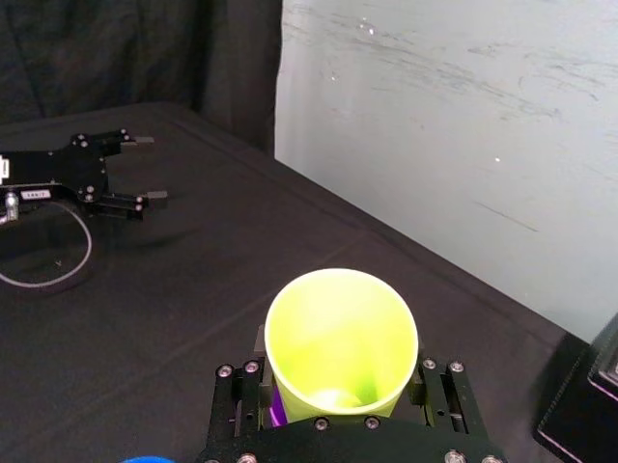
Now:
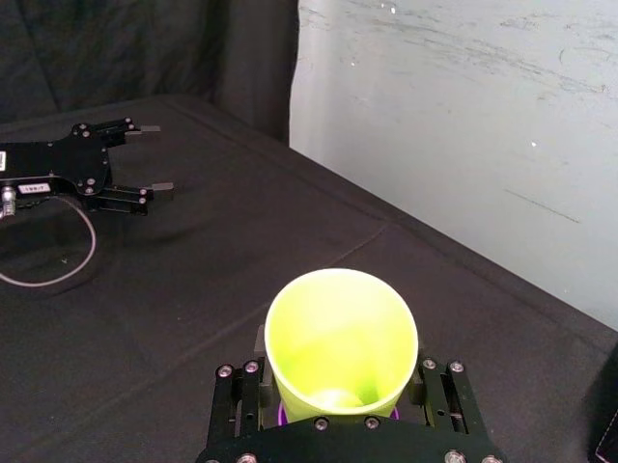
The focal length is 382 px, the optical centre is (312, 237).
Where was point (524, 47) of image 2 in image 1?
[489, 72]
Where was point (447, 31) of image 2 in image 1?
[420, 53]
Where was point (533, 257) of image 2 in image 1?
[498, 263]
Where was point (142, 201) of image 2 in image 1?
[138, 208]
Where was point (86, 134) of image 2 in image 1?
[84, 144]
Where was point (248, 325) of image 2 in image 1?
[237, 324]
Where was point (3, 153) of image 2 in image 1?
[6, 161]
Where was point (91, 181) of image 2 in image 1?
[90, 189]
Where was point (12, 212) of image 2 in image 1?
[15, 217]
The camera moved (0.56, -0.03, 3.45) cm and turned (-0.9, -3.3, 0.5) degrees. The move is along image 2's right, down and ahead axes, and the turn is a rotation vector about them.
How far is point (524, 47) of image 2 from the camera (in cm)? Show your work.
In image 1: (489, 72)
Lens distortion: small
With the camera's turn undone = (489, 72) rotated by (0.9, 3.3, -0.5) degrees = (516, 58)
Parallax in y = 58 - 47 = 11 px
Pixels from centre = 58 - 237 = -179 px
Depth = (focal length * move down - pixels from centre * move ahead) / parallax = (382 * (-0.03) - (-179) * 3.45) / 11 = (-11.46 - (-617.55)) / 11 = 606.09 / 11 = 55.1 cm
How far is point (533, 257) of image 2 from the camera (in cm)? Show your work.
In image 1: (498, 263)
Lens distortion: small
With the camera's turn undone = (498, 263) rotated by (0.9, 3.3, -0.5) degrees = (526, 256)
Parallax in x = 526 - 533 = -7 px, too small to triangulate
Depth ≈ 66.3 cm
